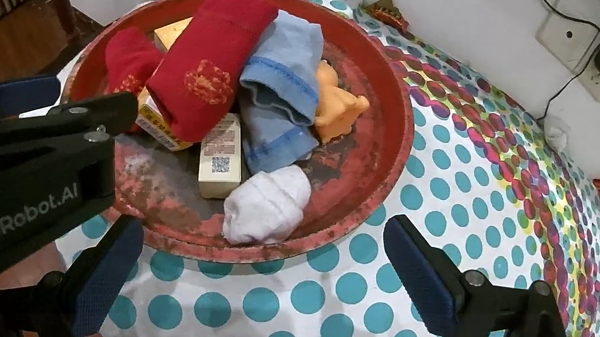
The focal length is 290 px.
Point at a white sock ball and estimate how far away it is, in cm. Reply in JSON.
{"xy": [267, 207], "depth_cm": 17.6}
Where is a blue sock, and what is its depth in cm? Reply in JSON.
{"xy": [283, 93], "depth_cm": 18.9}
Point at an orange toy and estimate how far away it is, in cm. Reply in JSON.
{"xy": [339, 105], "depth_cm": 22.2}
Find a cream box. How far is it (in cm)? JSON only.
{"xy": [220, 161], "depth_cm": 20.2}
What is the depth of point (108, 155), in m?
0.07
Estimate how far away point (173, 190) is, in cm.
21.6
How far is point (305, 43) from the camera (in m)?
0.21
